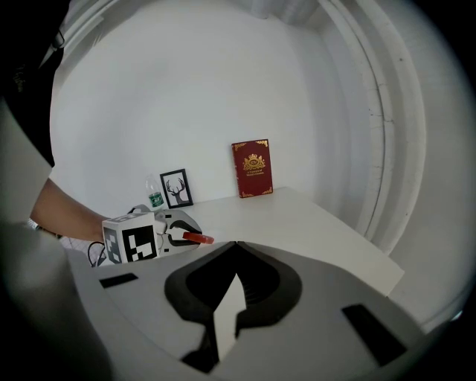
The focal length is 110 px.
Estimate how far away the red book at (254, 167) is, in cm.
55.0
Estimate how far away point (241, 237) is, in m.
0.305
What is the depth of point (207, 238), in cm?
23.5
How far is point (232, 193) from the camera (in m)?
0.613
